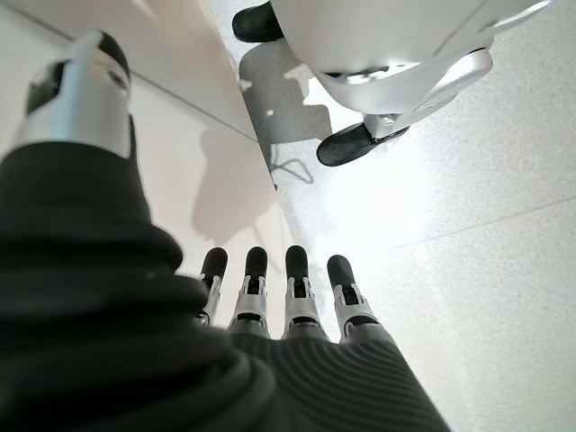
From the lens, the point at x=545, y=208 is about 51.3 centimeters away.
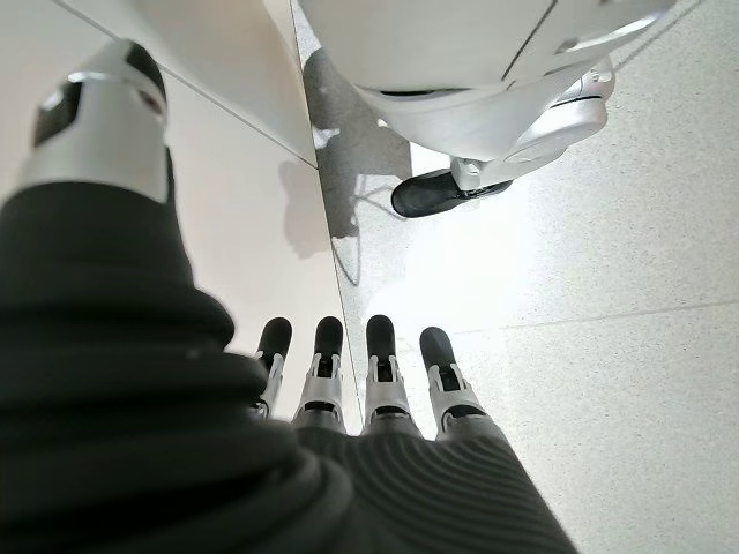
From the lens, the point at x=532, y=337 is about 55.6 centimeters away.
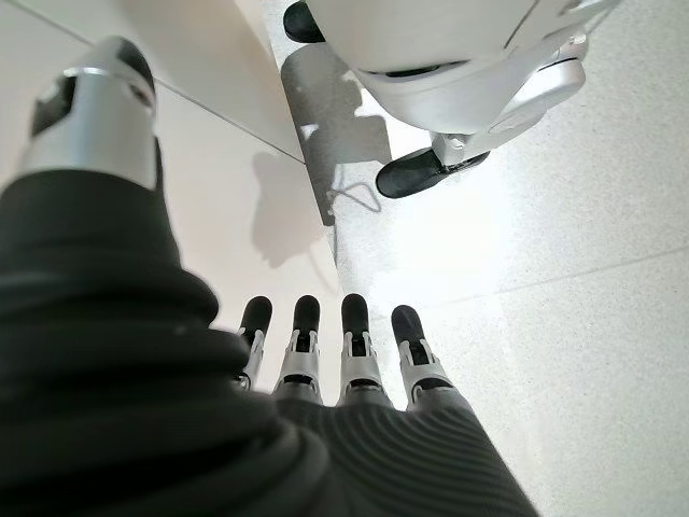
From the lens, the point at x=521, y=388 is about 56.0 centimeters away.
